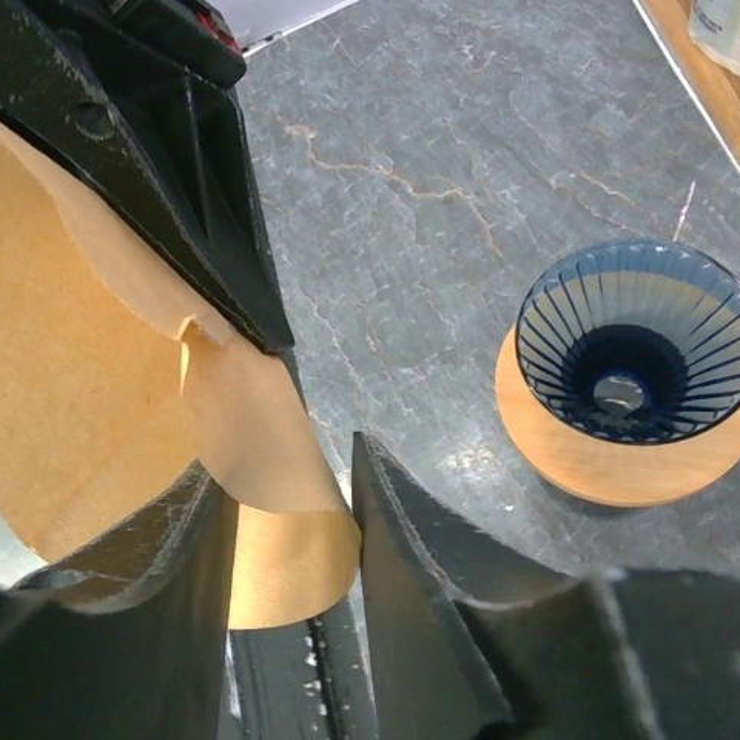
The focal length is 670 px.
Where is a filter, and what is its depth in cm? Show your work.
Location: (640, 330)
Endpoints: (641, 239), (641, 443)
Size in pixels = 443 - 239 = 204 px
True size ~ 9.3 cm
Depth = focal length * true size / size in pixels = 670 * 9.3 / 204 = 30.5 cm
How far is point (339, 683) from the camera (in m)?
0.45
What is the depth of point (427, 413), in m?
0.50
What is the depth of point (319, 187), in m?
0.61
